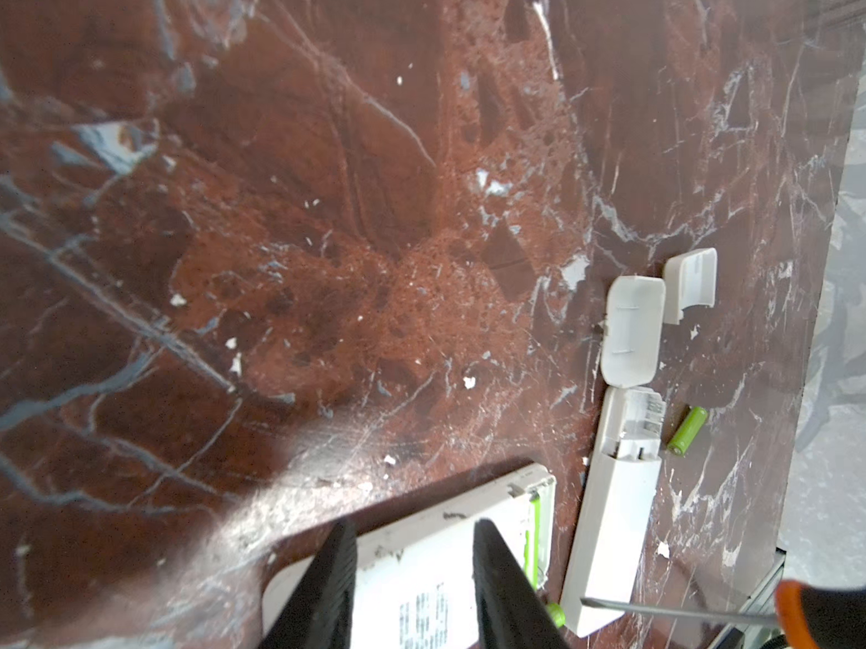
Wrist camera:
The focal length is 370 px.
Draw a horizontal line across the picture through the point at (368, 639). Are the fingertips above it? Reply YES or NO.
YES
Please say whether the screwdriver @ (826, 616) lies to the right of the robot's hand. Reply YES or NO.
YES
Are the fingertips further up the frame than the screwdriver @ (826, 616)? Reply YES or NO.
YES
